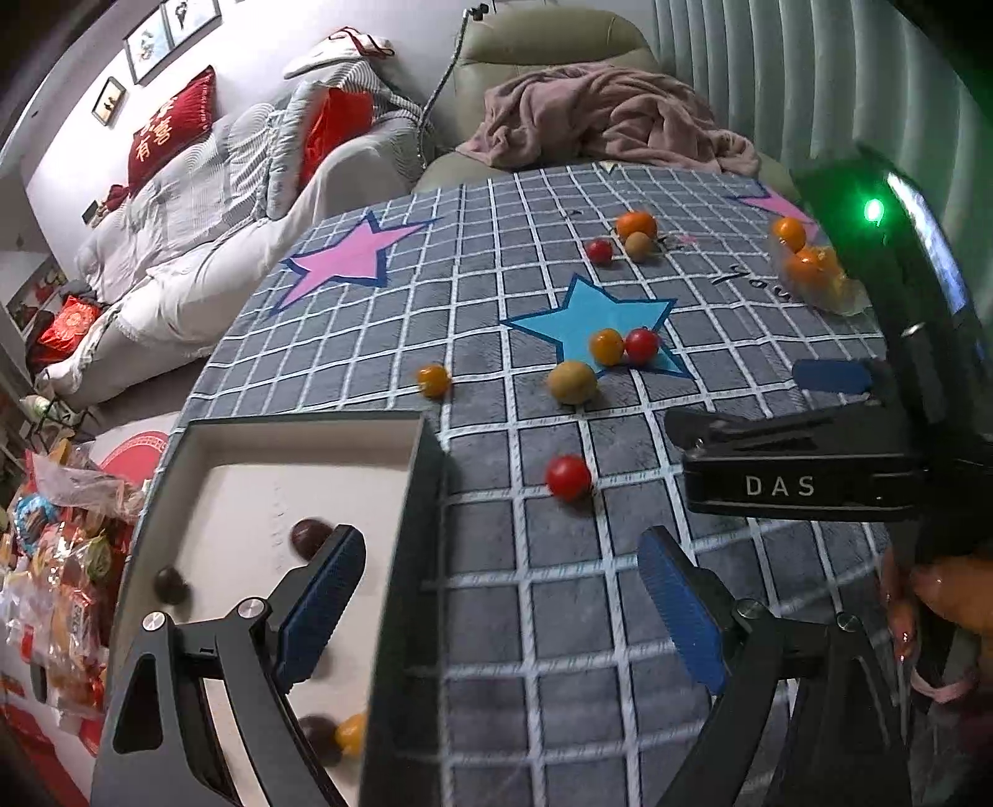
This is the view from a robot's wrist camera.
Q1. Quick one: depth of the orange fruit located at column 632, row 222, in inches? Format: JSON
A1. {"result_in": 11.7}

Q2. Is the red cherry tomato located at column 566, row 475 or is the pink blanket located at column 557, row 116 the farther one from the camera? Format: JSON
A2. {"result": "pink blanket"}

Q3. Looking at the picture, what's the actual width of the red cherry tomato located at column 566, row 475, in inches? Format: JSON
A3. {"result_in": 0.8}

Q4. Distance between the orange fruit located at column 632, row 222 and the red cherry tomato located at column 566, row 475 please
Give it in inches. Format: JSON
A4. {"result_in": 10.1}

